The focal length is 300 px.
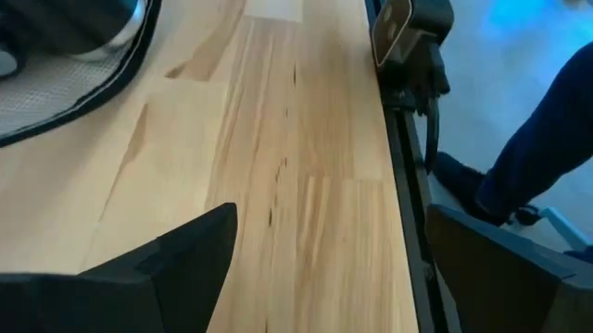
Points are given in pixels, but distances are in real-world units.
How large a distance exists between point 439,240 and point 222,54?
0.571ft

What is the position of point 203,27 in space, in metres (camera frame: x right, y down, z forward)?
(-0.068, -0.101, 0.212)

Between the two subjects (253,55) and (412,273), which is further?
(253,55)

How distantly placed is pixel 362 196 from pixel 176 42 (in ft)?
0.52

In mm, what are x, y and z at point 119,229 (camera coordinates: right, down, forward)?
(-78, 26, 130)

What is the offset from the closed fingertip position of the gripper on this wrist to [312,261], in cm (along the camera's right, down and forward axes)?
(-0.4, 2.2, 2.5)

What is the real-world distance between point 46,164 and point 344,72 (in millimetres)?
176

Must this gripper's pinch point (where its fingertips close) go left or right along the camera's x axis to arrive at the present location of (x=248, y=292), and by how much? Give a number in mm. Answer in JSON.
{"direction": "left", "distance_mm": 31}

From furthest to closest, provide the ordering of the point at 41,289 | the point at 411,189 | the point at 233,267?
the point at 411,189 → the point at 233,267 → the point at 41,289

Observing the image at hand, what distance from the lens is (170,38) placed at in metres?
0.20

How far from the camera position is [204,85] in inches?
7.17

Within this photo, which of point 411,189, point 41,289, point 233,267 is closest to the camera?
point 41,289

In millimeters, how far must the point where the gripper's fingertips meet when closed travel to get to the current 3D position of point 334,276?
36

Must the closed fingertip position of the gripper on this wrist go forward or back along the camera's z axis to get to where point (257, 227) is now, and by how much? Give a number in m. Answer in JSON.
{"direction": "forward", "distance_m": 0.030}

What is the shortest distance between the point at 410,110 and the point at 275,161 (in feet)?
0.32

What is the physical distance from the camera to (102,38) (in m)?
0.17

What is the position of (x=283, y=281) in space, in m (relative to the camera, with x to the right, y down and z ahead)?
(-0.007, 0.048, 0.128)

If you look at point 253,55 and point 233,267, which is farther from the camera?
point 253,55

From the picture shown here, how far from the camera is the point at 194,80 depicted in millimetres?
183

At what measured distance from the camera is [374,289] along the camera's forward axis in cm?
13.2

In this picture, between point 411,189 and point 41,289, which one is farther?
point 411,189

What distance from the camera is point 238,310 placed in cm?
12.0

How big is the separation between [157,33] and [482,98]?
4.034 feet

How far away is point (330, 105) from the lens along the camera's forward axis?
0.19m

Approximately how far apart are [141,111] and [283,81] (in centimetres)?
8.6

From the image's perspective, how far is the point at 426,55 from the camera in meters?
0.16

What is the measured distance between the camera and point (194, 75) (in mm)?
185
